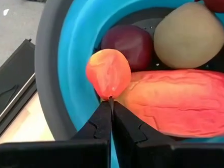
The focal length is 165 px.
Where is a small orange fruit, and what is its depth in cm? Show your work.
Pixel: (108, 73)
Endpoints: (96, 53), (122, 91)
Size in the image = √((122 - 96)² + (91 - 53)²) = 46 px
Real size ≈ 3.1 cm
Distance = focal length · real size / size in the image = 165 · 3.1 / 46 = 11.1 cm
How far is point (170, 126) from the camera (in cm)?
11.5
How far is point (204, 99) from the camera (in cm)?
11.3
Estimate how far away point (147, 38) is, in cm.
13.8
